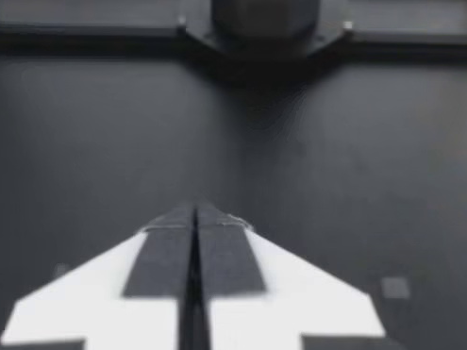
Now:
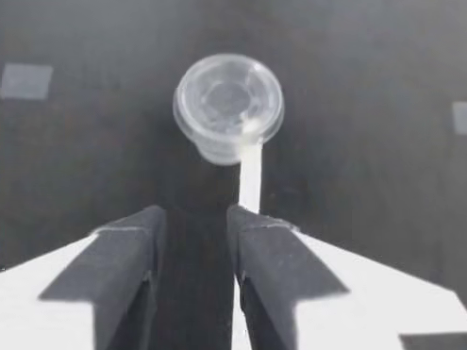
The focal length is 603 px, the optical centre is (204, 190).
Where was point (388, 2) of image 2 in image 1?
[339, 218]
